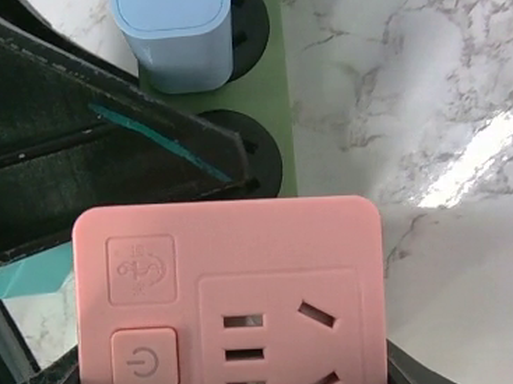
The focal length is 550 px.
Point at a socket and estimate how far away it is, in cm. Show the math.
Location: (231, 316)
Opposite edges: (81, 361), (385, 345)
Span in pixels = sqrt((385 - 81)**2 + (361 - 345)**2) = 304 px
Real span ~ 5.8 cm
Distance from the camera = focal length * real span / span in pixels = 550 * 5.8 / 304 = 10.5 cm
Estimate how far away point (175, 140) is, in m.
0.143
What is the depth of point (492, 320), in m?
0.164
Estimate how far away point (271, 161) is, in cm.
17.2
